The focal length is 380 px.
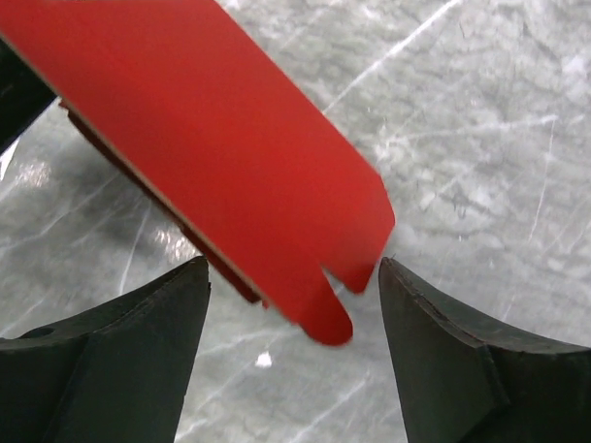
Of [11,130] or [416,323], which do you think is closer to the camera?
[416,323]

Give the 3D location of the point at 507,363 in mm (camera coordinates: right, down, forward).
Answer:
(30, 20, 52)

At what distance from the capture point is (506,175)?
20.5 cm

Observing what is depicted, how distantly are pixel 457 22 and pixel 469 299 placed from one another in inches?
5.91

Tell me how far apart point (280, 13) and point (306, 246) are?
138 mm

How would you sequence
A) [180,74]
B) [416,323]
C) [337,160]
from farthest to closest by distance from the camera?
1. [337,160]
2. [180,74]
3. [416,323]

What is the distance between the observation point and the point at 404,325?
108 mm

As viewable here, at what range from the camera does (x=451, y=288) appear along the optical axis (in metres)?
0.210

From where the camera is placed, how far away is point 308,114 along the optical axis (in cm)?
17.7

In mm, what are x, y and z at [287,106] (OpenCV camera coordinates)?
(-3, -51, 170)

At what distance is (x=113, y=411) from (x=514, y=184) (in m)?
0.211

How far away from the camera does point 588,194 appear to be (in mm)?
205

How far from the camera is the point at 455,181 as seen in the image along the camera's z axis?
0.205m

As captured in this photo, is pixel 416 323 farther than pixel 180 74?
No

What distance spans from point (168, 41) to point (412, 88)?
0.411 feet

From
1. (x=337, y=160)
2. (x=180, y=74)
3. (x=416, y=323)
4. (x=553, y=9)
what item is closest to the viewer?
(x=416, y=323)

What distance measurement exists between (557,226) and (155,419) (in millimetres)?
217

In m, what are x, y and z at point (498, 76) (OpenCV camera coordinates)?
(0.109, -0.078, 0.200)

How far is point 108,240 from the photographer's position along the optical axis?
0.210 m

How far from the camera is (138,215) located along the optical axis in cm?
20.9

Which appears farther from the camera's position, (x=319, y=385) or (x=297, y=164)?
(x=319, y=385)

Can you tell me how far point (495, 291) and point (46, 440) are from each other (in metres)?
0.212

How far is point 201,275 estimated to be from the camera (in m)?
0.136
